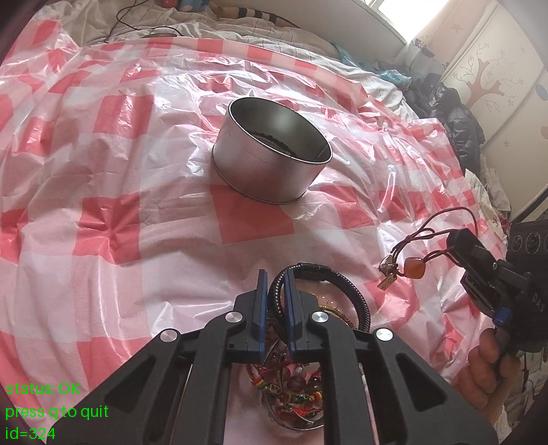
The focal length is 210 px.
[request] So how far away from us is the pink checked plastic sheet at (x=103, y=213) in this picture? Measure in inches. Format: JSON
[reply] {"estimate_in": 5}
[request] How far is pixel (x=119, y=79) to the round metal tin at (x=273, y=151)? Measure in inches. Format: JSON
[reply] {"estimate_in": 9}
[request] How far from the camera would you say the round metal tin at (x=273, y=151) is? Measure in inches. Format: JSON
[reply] {"estimate_in": 5}
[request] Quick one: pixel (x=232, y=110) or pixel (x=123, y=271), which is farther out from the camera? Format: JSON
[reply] {"estimate": "pixel (x=232, y=110)"}
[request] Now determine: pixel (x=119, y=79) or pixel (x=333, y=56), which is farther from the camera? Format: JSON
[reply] {"estimate": "pixel (x=333, y=56)"}
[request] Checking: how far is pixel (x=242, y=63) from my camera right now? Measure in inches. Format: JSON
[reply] {"estimate_in": 12}
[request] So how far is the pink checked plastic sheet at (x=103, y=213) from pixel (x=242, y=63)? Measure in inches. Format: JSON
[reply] {"estimate_in": 14}
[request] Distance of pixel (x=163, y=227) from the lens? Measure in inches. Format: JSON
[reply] {"estimate_in": 5}
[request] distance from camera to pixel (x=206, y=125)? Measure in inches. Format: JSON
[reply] {"estimate_in": 8}
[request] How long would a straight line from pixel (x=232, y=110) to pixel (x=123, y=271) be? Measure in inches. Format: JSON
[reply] {"estimate_in": 6}
